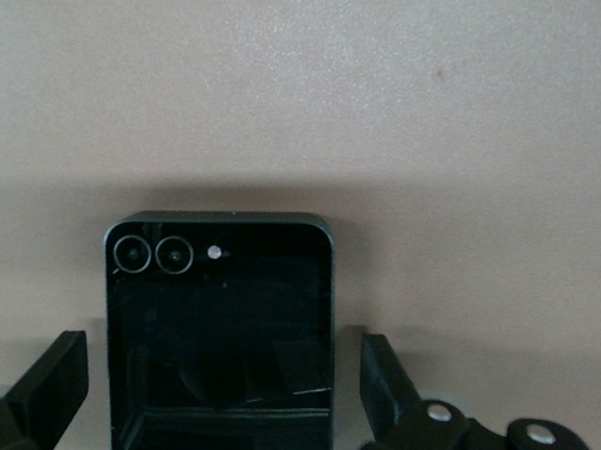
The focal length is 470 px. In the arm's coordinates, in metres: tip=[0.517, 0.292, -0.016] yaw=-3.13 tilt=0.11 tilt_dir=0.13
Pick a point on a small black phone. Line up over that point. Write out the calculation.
Small black phone: at (219, 297)
Spot straight below the gripper: (224, 343)
Error right in the image ≈ 0.002 m
Error up in the image ≈ 0.026 m
Image right, in the arm's axes = (cos(yaw), sin(yaw)) = (cos(-3.13), sin(-3.13)) = (-1.000, -0.012)
Image up, in the arm's axes = (-sin(yaw), cos(yaw)) = (0.012, -1.000)
Move = error right × image right + error up × image up = 0.002 × (-1.000, -0.012) + 0.026 × (0.012, -1.000) = (-0.002, -0.026) m
Target = tip + move = (0.517, 0.292) + (-0.002, -0.026) = (0.515, 0.266) m
Length of the move = √((-0.002)² + (-0.026)²) = 0.026 m
Lined up before the move (within 0.02 m)? 0.026 ≥ 0.02, so no
